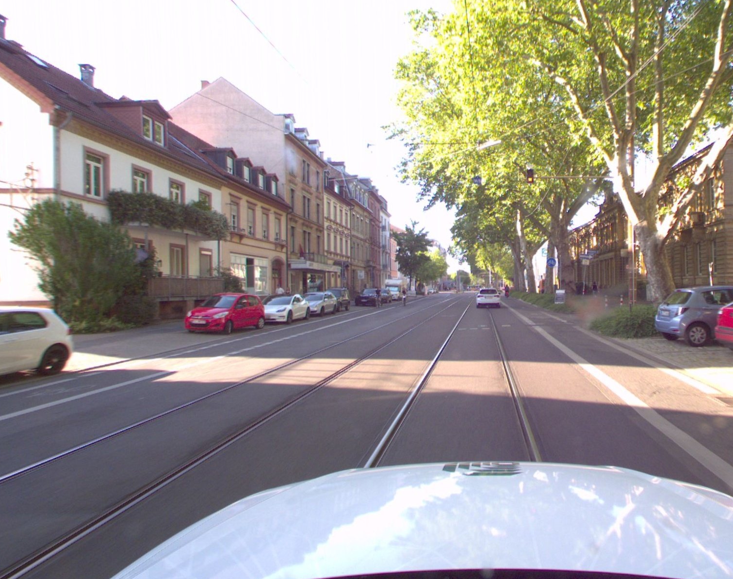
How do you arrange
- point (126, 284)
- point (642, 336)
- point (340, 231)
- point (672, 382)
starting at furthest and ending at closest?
point (340, 231), point (126, 284), point (642, 336), point (672, 382)

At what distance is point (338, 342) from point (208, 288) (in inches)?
606

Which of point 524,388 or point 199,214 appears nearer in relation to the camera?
point 524,388

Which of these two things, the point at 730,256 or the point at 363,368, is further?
the point at 730,256

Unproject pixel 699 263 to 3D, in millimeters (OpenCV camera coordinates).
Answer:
(23896, -1827, 29541)

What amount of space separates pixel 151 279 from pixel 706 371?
853 inches

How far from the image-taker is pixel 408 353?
1083 centimetres

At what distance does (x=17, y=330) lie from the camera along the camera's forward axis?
11.0 meters

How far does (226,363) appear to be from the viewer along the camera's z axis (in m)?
11.1

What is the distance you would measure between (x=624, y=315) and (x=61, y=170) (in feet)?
69.2

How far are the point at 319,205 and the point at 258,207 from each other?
14875mm

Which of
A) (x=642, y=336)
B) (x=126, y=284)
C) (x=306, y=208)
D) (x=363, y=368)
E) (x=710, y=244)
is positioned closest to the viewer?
(x=363, y=368)

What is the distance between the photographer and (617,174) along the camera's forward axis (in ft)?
46.2

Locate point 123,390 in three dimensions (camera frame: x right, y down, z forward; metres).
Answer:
(-3.70, 1.59, 8.63)

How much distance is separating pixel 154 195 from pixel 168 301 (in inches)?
235

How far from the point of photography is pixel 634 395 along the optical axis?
19.1ft

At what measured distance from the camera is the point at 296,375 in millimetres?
8824

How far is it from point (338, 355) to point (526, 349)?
4.35 m

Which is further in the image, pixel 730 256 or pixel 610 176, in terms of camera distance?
pixel 730 256

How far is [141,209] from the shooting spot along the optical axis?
23.2 m

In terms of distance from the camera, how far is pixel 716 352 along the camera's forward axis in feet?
29.3

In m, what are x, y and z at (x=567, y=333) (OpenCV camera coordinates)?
(6.37, 1.41, 13.94)

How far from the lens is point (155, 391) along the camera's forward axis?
8149 mm
